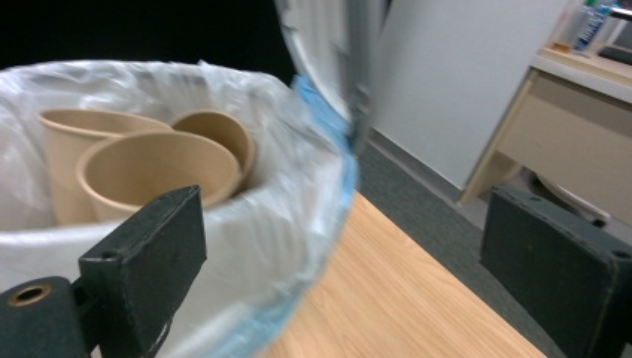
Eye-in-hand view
The camera sees the cups at (151, 167) at a depth of 7.8 inches.
From the viewpoint of this photo, the surface at (473, 319) is 15.7 inches away.
The surface at (336, 315) sits 14.8 inches from the camera.
Looking at the surface at (482, 327) and the surface at (340, 212), what sits nearer the lens is the surface at (340, 212).
A string stretched from the surface at (356, 118) to the cups at (151, 167) would measure 5.3 inches.
